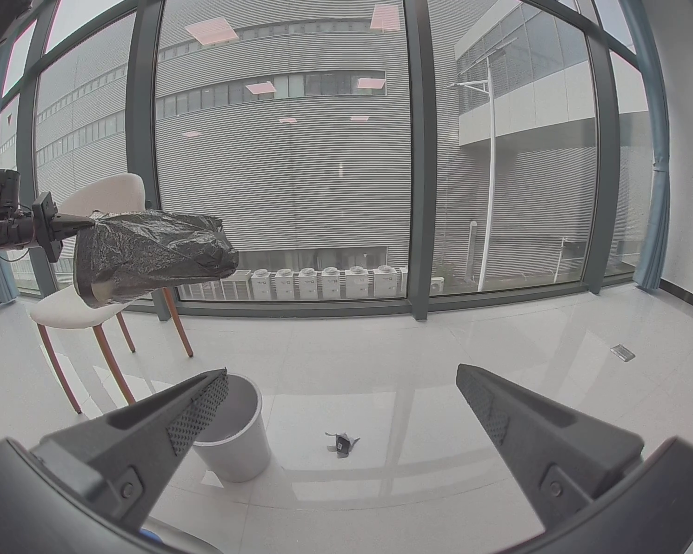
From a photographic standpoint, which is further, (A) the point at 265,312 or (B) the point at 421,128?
(A) the point at 265,312

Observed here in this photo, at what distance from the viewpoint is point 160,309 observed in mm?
1140

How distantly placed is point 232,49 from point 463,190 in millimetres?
1401

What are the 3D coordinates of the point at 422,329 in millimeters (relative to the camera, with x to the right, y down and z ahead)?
(366, 257, 1143)

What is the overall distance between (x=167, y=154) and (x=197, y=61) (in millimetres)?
534

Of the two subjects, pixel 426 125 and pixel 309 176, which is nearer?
pixel 426 125

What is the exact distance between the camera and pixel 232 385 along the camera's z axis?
0.588m

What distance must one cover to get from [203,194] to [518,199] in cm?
172.6

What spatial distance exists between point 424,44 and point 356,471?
155.9 centimetres

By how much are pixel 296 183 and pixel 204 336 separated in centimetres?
88.6

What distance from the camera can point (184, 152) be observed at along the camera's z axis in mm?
1004

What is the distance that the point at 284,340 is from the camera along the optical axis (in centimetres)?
108.2

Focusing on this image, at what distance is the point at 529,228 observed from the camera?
1.210 meters

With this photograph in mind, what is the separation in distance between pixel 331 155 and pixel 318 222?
33.5 centimetres

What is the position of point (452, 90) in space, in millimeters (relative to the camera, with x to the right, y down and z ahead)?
(532, -900, 923)

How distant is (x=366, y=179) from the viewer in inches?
43.79

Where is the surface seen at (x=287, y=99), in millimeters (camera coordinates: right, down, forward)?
(-280, -843, 951)

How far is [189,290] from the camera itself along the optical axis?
4.217 ft

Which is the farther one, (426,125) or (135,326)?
(135,326)

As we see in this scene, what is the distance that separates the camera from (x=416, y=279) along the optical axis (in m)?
1.173

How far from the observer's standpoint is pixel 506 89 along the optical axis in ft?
2.973
